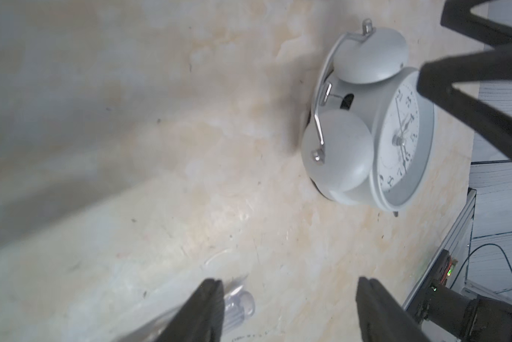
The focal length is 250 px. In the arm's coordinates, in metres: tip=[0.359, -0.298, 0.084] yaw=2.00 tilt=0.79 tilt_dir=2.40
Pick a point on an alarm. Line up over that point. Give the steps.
Alarm: at (368, 136)
Going straight down, the gripper lands at: (205, 219)
Gap right in the image ≈ 0.078 m
Gap up in the image ≈ 0.043 m
Image right, in the arm's axes = (cos(yaw), sin(yaw)) = (cos(2.00), sin(2.00)) = (-0.416, 0.909)
Image up, in the arm's axes = (-sin(yaw), cos(yaw)) = (-0.909, -0.416)
Move = gap right · image right + gap up · image up = 0.078 · (-0.416, 0.909) + 0.043 · (-0.909, -0.416) = (-0.072, 0.053) m
Goal = tip + move = (0.359, -0.298) + (-0.072, 0.053) = (0.287, -0.245) m
Length of the move = √((-0.072)² + 0.053²) = 0.089 m
Lined up before the move (within 0.02 m)? 0.089 ≥ 0.02, so no
